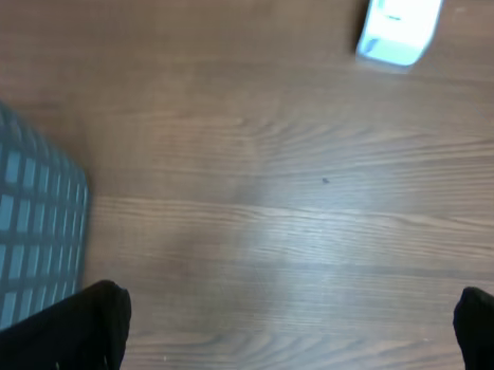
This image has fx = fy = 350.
<question>Is the gap between the fingertips and the grey slotted basket @ (18,185) smaller than 43 cm?</question>
<answer>yes</answer>
